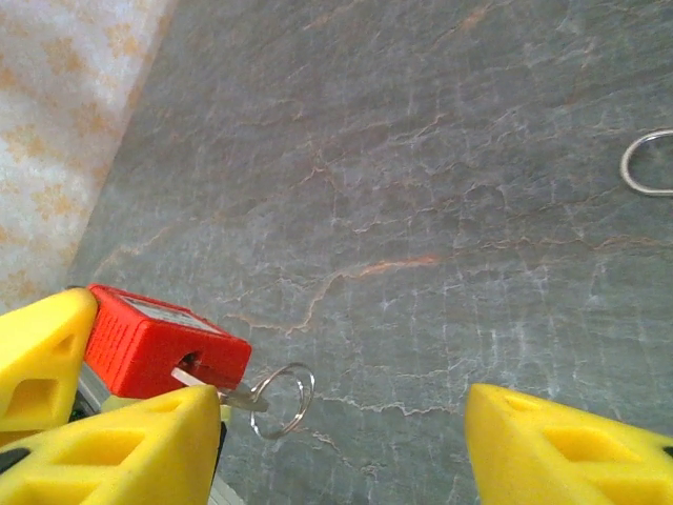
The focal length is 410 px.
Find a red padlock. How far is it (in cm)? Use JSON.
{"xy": [143, 337], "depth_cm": 10.4}
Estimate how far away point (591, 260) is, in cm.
19.0
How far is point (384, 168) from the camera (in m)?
0.284
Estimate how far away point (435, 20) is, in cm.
29.3
